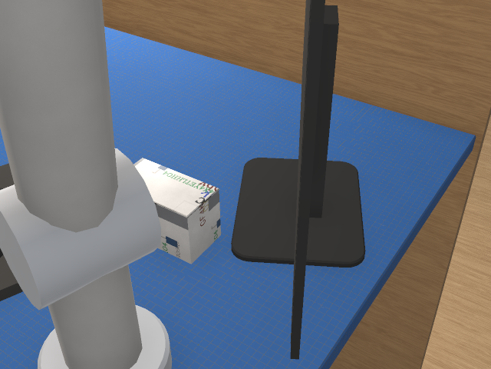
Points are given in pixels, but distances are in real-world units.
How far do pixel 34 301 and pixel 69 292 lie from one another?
2.9cm

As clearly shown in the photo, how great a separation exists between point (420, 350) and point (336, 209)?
64.7 cm

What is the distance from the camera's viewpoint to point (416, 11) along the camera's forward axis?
0.932 metres

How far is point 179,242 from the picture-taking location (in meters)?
0.740

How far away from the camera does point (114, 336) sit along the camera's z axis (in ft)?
1.797

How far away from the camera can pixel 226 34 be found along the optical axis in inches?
46.01

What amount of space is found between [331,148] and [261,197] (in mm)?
178

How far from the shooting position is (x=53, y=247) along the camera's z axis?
0.449m

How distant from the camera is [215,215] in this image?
76.3 centimetres

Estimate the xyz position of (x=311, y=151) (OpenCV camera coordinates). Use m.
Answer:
(0.045, -0.023, 0.412)

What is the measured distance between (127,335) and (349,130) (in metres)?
0.567

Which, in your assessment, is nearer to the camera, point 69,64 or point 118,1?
point 69,64

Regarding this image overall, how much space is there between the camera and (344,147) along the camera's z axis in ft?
3.143

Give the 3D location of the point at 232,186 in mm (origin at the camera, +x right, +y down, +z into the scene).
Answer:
(-18, 3, 878)

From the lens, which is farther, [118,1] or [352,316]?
[118,1]

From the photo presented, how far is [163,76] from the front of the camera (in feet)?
3.800

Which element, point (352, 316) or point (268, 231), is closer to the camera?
point (352, 316)
